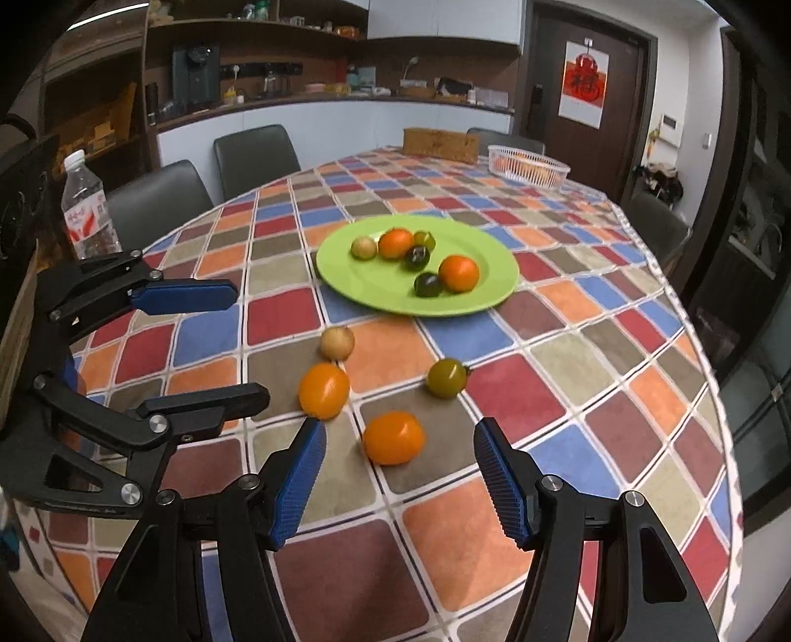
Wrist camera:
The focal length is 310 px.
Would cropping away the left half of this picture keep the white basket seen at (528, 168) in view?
yes
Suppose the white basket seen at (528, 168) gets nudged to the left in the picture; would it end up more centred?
yes
